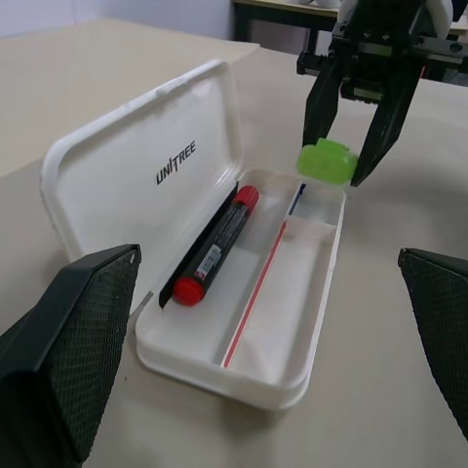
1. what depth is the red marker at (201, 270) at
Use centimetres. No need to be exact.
about 22 cm
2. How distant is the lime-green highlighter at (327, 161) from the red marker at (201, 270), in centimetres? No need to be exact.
about 10 cm
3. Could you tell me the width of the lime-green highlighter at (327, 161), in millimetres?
about 33 mm
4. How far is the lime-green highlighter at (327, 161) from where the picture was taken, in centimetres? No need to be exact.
about 22 cm
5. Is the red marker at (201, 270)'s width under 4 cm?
yes
